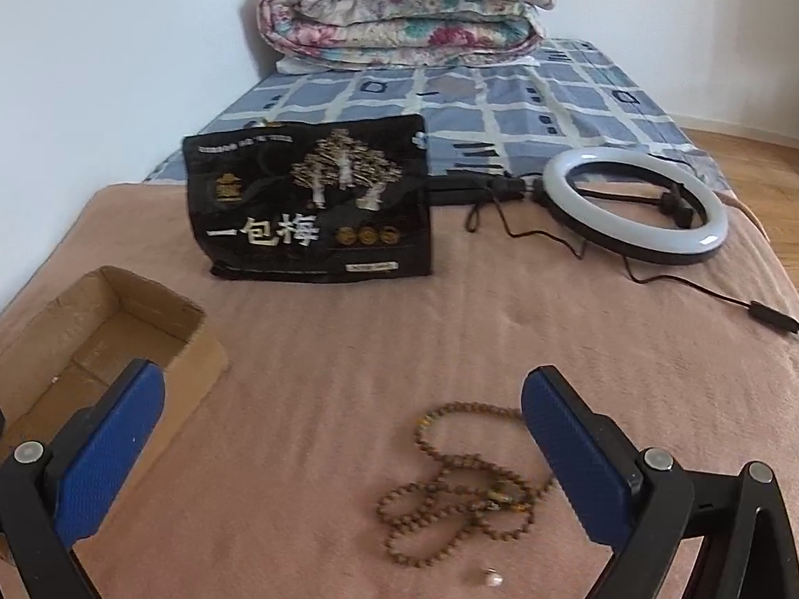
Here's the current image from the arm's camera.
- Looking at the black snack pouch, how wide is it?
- 15.3 cm
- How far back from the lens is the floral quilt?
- 94.7 cm
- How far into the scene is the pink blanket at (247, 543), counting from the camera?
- 22.5 cm
